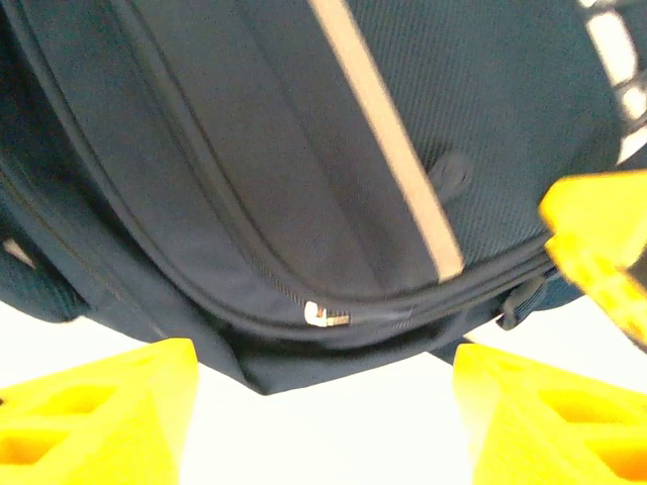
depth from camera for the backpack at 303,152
13.4 cm
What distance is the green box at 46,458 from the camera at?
can't see any green box
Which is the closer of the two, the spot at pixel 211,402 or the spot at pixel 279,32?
the spot at pixel 279,32
